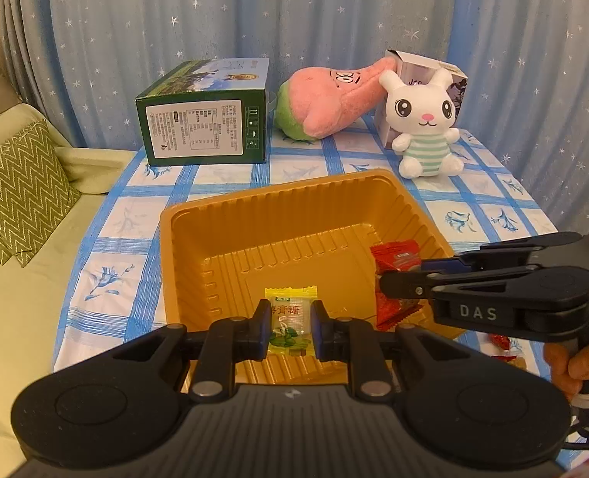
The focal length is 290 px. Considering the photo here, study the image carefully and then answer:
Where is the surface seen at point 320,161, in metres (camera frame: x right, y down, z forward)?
(0.044, -0.129, 0.467)

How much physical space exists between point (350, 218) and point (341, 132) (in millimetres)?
278

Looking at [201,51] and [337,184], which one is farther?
[201,51]

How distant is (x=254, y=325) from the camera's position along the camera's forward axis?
0.352ft

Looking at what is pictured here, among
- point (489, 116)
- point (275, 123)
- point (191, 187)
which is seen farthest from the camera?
point (489, 116)

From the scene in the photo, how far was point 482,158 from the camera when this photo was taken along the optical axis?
545 millimetres

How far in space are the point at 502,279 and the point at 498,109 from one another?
750mm

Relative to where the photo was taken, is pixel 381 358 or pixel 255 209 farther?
pixel 255 209

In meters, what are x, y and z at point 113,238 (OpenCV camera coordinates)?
(-0.237, 0.000, 0.325)

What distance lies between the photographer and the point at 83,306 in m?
0.255

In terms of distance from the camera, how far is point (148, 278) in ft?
0.962

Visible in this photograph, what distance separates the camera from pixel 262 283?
0.986 feet

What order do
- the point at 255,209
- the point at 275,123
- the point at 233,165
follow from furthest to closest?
the point at 275,123 > the point at 233,165 > the point at 255,209

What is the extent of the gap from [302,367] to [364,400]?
197 millimetres

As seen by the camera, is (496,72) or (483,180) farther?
(496,72)

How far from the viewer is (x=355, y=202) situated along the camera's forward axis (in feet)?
1.121

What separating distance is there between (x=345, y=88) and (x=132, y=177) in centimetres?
39.5

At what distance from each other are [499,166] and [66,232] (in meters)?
1.280

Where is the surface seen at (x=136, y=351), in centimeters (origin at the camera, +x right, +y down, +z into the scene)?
(-4.8, 3.4, 7.3)

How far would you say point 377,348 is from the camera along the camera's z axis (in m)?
0.082

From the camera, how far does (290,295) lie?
14.6cm

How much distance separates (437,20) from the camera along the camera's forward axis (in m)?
0.451

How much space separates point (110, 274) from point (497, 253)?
38.2 cm
